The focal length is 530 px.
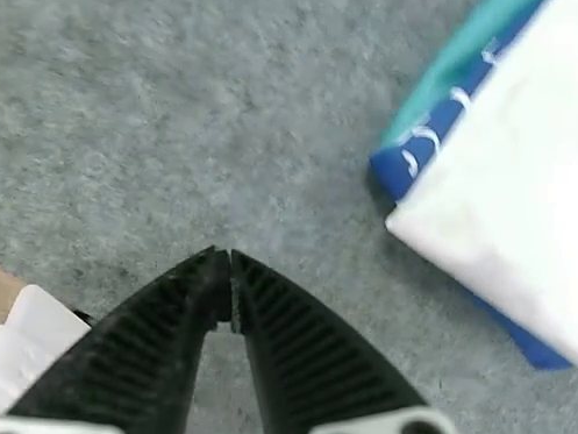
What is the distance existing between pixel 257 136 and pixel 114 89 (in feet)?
0.219

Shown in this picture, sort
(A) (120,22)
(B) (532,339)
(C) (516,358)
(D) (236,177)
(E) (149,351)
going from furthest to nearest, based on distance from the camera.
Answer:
(C) (516,358) > (B) (532,339) > (D) (236,177) > (A) (120,22) > (E) (149,351)

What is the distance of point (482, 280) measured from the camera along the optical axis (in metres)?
0.248

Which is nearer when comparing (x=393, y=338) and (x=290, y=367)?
(x=290, y=367)

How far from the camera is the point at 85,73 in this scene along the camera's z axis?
0.216 meters

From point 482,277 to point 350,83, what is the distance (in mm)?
108

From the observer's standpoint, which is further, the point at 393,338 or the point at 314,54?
the point at 393,338

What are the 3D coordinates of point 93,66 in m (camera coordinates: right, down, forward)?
(-0.082, -0.063, 0.216)

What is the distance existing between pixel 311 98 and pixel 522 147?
0.096 meters

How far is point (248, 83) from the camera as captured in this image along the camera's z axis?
9.32 inches

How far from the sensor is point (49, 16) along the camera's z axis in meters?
0.207

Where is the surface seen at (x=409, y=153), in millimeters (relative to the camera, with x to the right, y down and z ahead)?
(54, -29, 239)

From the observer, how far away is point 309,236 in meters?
0.266

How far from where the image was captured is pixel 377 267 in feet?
0.929

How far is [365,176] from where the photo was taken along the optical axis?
0.267 meters

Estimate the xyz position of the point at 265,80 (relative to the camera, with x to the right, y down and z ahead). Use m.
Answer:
(-0.011, -0.062, 0.239)

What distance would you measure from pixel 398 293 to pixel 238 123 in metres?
0.128

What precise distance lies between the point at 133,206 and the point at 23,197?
45 millimetres

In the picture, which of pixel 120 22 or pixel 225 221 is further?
pixel 225 221

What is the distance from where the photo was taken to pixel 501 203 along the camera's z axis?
0.788ft

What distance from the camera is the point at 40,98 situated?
21.4 centimetres

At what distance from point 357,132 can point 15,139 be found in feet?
0.506

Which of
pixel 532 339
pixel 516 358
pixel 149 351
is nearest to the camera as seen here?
pixel 149 351
